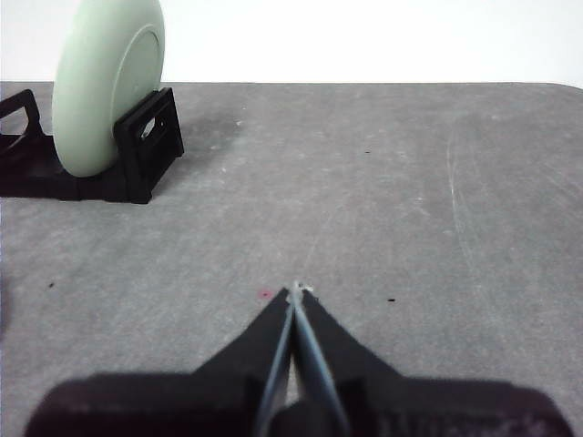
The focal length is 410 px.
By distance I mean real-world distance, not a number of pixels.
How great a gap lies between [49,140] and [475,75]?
647 mm

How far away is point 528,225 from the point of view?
1.171ft

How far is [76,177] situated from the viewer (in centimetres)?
39.1

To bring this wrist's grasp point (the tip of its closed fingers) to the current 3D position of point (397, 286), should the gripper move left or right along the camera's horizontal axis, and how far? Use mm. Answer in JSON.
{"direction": "right", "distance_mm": 72}

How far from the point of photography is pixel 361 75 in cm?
71.2

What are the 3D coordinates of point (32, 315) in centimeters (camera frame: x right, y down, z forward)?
(-17.9, 6.6, 27.8)

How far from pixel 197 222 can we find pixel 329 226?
0.118 m

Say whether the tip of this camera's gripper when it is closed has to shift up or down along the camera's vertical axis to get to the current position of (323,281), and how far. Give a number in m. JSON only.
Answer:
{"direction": "down", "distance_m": 0.022}

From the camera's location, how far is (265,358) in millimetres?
78

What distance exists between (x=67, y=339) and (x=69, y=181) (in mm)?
184

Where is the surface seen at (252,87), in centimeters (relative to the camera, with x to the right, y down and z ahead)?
(-7.8, -22.0, 69.6)

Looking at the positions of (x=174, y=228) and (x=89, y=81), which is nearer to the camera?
(x=89, y=81)

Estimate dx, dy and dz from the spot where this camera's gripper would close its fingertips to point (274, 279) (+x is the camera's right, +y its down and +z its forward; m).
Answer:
(-0.018, 0.021, 0.171)

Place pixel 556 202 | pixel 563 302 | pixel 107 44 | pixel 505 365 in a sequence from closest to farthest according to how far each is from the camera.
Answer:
pixel 505 365 < pixel 563 302 < pixel 107 44 < pixel 556 202

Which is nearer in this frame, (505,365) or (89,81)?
(505,365)

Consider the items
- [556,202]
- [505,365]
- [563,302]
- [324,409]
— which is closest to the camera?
[324,409]

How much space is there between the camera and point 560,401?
0.729 feet

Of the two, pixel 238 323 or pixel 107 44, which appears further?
pixel 107 44

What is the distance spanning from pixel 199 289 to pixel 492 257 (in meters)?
0.225

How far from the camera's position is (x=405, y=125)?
551 millimetres

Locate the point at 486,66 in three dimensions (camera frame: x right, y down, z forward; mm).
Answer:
(315, -254, 691)

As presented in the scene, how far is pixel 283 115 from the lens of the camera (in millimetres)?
591

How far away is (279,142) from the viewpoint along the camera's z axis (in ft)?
1.679

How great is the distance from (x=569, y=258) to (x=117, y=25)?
1.286ft

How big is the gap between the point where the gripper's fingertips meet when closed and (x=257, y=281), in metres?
0.174

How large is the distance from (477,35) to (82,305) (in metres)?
0.681

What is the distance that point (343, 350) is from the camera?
8.2 centimetres
